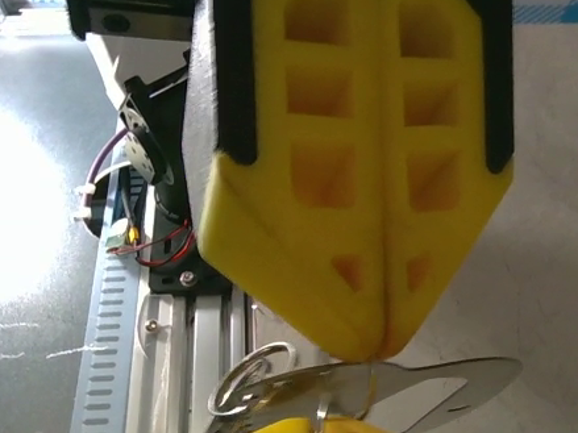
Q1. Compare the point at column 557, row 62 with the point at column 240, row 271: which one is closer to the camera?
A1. The point at column 240, row 271.

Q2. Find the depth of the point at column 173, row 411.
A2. 38.5 cm.

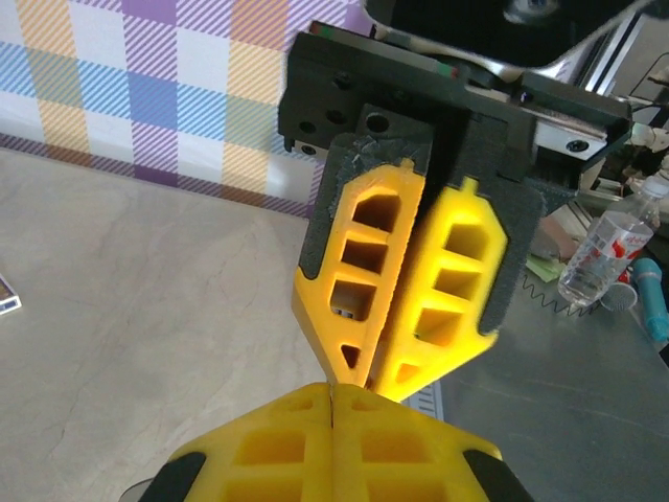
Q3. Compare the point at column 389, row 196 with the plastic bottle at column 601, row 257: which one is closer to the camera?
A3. The point at column 389, row 196.

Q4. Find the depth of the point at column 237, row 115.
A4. 73.2 cm.

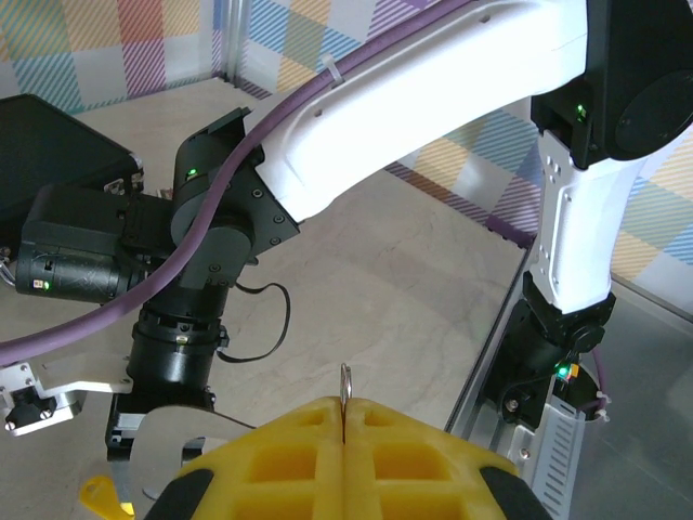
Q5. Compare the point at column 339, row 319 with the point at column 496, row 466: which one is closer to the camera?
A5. The point at column 496, row 466.

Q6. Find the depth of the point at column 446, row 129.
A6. 22.8 cm.

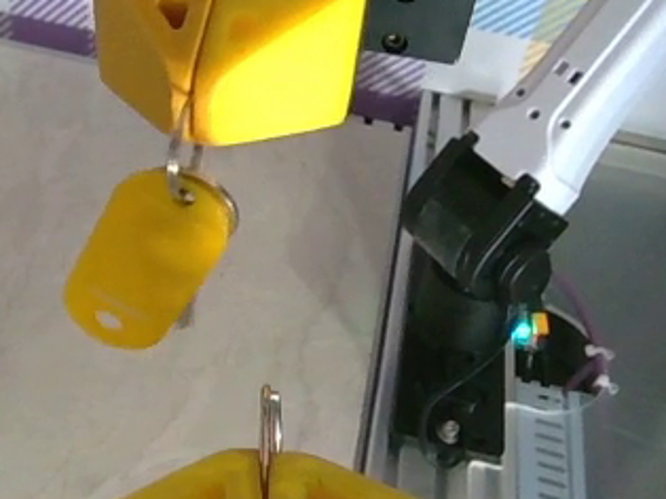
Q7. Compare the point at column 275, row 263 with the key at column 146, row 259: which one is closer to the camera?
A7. The key at column 146, row 259.

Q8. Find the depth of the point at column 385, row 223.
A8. 67.9 cm.

